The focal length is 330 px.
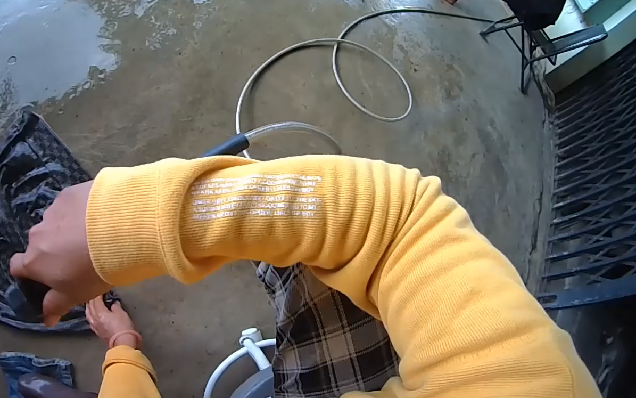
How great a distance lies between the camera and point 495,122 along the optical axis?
1.346 meters

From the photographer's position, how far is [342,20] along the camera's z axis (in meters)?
1.081

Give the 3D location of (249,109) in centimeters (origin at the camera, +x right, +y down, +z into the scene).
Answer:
(-17.9, -23.8, 83.3)

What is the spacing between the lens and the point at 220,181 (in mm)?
188

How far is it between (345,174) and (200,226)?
9.9 cm

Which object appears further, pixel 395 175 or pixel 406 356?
pixel 395 175

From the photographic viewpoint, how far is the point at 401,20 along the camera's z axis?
1.266 metres

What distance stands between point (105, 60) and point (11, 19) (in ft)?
1.406

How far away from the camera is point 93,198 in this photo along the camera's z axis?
156 millimetres

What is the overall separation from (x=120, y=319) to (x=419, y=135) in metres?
1.006

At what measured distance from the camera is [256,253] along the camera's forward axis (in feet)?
0.646

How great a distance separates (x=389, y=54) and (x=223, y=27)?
62.5 cm

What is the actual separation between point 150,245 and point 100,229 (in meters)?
0.032

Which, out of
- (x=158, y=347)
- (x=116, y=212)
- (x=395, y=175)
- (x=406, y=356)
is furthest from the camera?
(x=158, y=347)

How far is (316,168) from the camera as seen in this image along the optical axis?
0.214 meters

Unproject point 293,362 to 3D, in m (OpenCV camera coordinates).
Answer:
(-0.023, 0.208, 0.378)

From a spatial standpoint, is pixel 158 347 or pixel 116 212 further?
pixel 158 347

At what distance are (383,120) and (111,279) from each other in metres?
0.952

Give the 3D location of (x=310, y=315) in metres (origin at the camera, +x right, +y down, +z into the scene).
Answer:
(-0.005, 0.124, 0.333)

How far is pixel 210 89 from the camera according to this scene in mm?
786

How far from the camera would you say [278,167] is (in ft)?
0.678

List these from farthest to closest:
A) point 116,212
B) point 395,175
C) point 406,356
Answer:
1. point 395,175
2. point 406,356
3. point 116,212
